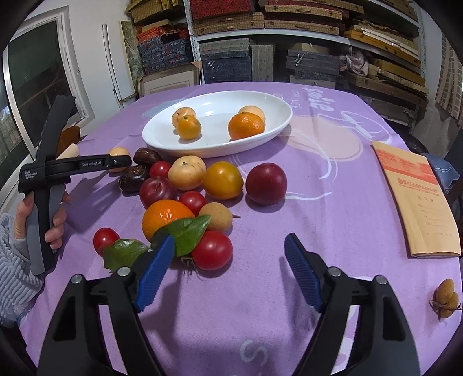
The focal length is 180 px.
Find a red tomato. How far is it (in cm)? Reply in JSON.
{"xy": [213, 252], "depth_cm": 11.9}
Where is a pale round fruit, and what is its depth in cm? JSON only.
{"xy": [257, 110], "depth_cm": 26.1}
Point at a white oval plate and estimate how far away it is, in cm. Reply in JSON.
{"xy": [214, 108], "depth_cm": 35.9}
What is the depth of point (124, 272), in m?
0.07
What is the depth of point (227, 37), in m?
0.97
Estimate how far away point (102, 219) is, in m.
0.18
